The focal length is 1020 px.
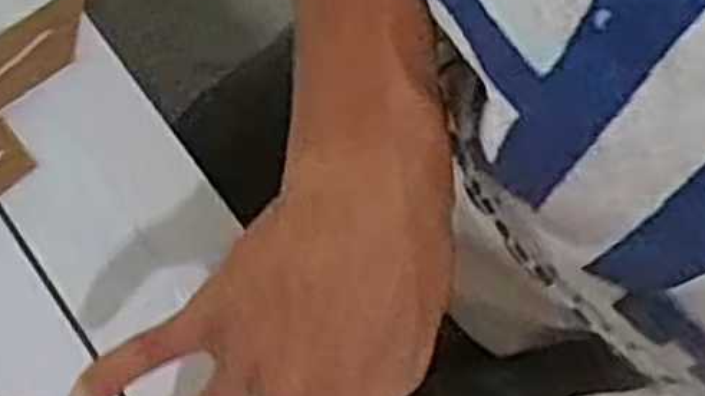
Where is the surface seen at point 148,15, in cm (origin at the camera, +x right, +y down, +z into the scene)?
(-30.7, -27.8, 151.7)

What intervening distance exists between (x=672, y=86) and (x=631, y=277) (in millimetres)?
96

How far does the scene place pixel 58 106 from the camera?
473 millimetres

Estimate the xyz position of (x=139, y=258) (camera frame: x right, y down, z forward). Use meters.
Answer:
(-0.098, 0.028, 0.466)

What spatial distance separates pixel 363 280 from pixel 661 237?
115 millimetres

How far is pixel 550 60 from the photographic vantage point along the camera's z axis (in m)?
0.256

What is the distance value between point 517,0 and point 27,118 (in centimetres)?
29.0

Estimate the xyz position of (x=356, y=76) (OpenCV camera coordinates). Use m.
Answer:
(0.001, -0.042, 0.359)

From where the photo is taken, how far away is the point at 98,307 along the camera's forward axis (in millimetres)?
457

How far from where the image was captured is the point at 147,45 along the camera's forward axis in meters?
1.519

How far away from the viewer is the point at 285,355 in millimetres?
373

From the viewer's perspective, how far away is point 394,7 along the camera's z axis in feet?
1.160

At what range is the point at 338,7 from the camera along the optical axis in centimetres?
35.8

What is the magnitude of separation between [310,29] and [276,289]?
0.306ft

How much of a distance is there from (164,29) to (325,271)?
122.3 centimetres

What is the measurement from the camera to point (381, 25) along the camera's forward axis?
356 millimetres

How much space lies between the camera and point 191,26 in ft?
5.059
